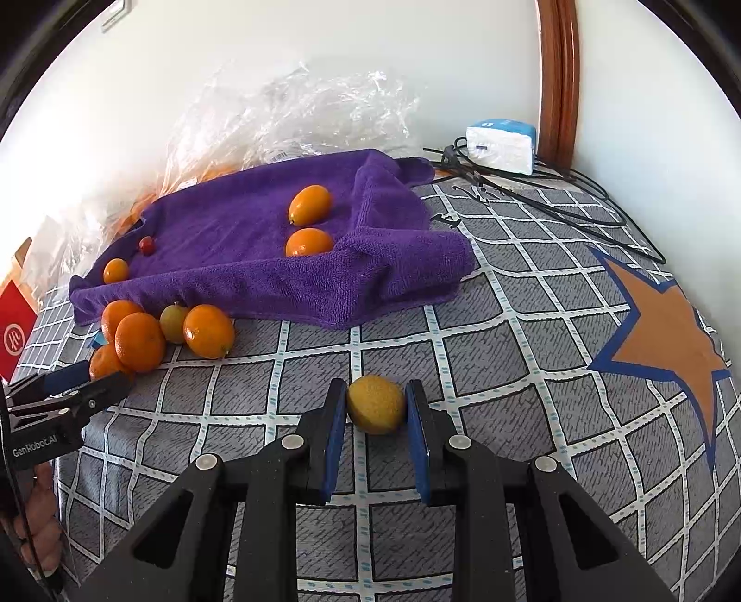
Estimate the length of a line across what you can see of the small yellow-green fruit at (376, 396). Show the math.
True span ≈ 2.4 cm
Opposite edges: (376, 375), (376, 434)
Span in pixels = 434 - 375 = 59 px
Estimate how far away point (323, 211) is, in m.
0.230
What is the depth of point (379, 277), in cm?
14.6
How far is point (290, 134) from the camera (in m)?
0.341
